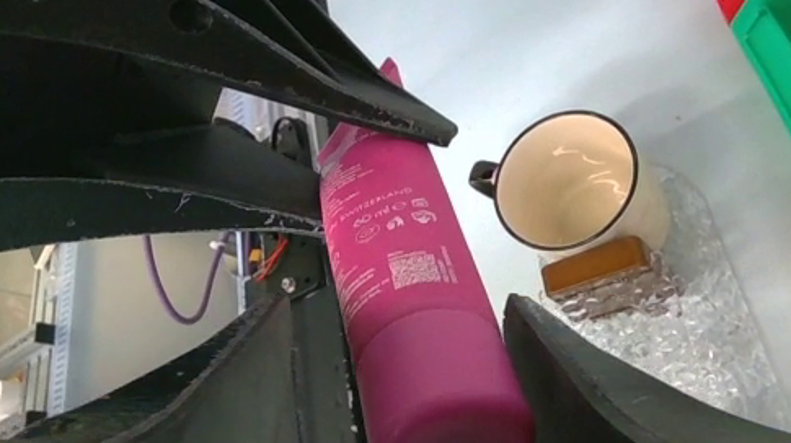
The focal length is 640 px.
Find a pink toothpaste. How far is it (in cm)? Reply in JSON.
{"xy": [450, 430], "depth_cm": 10.3}
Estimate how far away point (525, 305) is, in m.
0.134
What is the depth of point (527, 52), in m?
0.534
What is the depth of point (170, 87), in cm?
18.9
